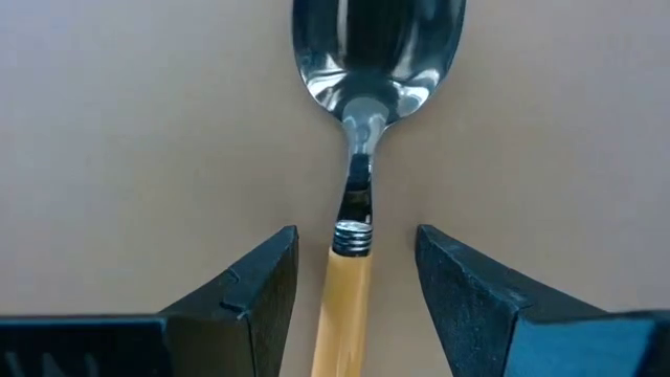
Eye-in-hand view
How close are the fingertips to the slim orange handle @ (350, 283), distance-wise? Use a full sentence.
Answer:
The straight-line distance between the gripper tips and the slim orange handle @ (350, 283) is 12 mm.
